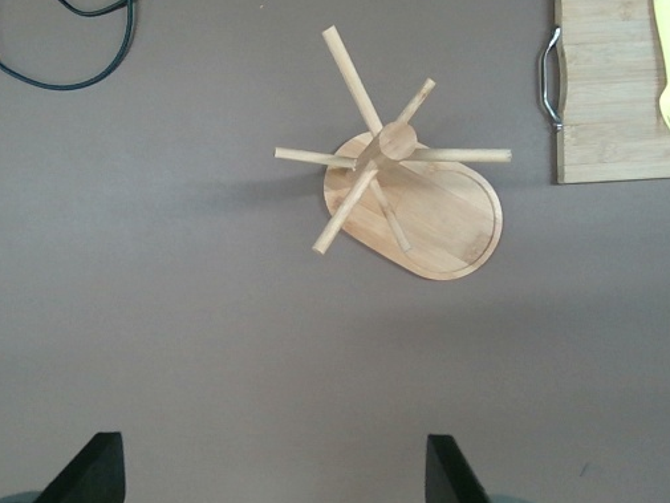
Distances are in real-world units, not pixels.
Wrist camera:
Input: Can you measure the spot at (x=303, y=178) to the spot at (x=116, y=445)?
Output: 494 mm
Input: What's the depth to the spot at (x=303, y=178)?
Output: 613 mm
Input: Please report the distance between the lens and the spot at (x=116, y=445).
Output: 140 mm
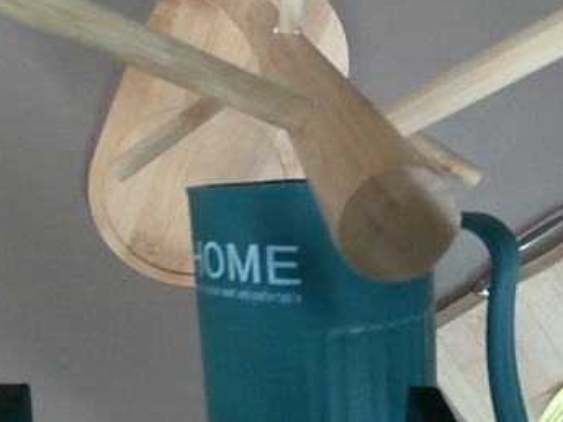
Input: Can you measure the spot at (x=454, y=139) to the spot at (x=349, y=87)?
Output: 273 mm
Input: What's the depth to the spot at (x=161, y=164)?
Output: 404 mm
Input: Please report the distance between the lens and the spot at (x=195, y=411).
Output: 498 mm
